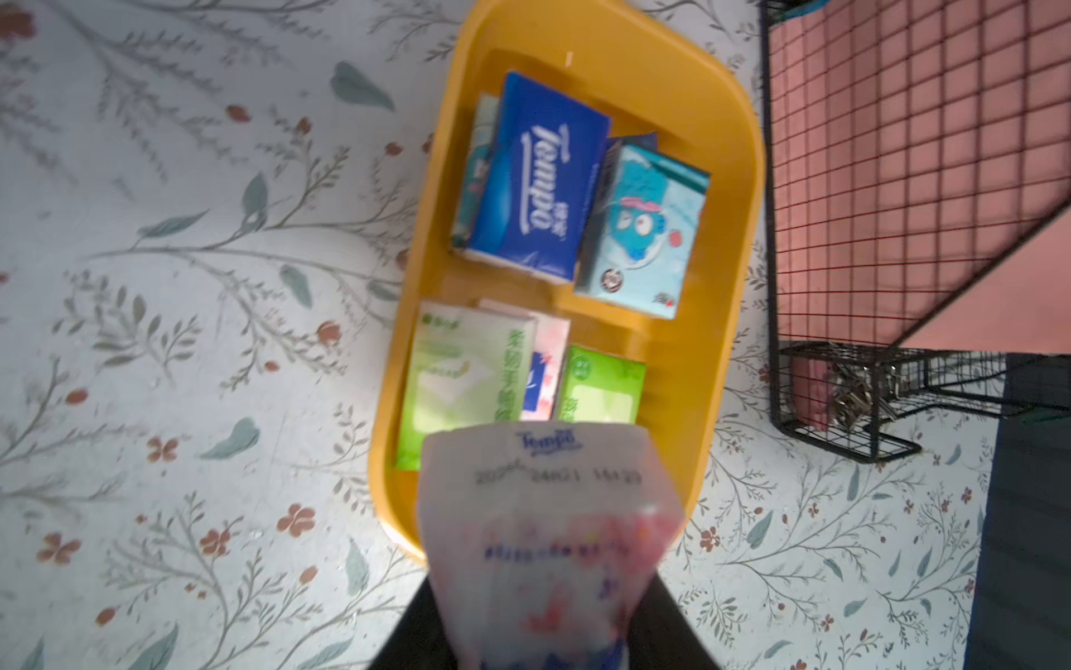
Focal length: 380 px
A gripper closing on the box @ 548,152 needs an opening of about 0.047 m.
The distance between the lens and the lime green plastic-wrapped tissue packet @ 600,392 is 0.208 m.
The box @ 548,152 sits 0.160 m from the camera.
